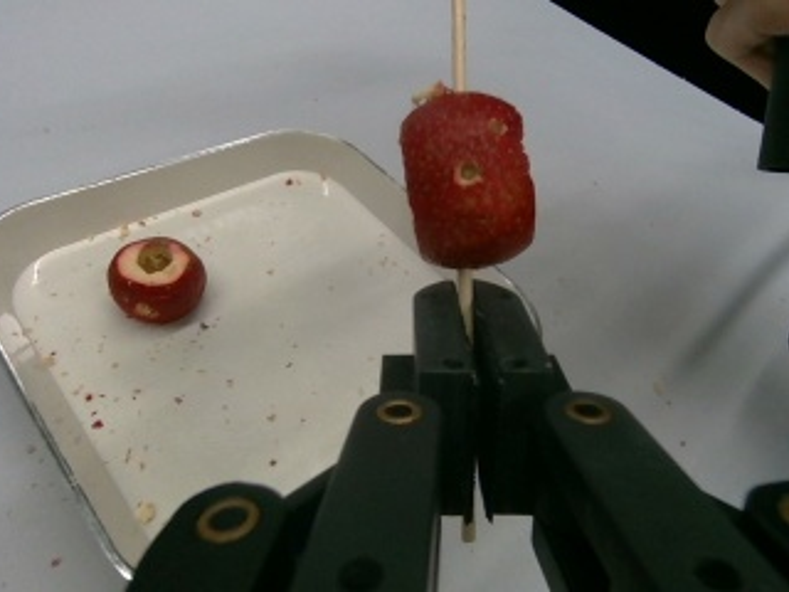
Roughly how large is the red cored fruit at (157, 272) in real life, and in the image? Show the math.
Physical size ≈ 2.8 cm
Edges: (157, 238), (157, 321)
Apparent size = 321 - 238 = 83 px
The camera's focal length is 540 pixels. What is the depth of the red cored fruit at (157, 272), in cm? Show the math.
Depth = focal length × physical size / apparent size = 540 × 2.8 / 83 = 18.2 cm
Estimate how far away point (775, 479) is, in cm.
19.2
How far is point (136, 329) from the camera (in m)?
0.176
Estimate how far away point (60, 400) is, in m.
0.154
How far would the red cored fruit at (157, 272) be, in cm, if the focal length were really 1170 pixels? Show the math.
Depth = focal length × physical size / apparent size = 1170 × 2.8 / 83 = 39.5 cm
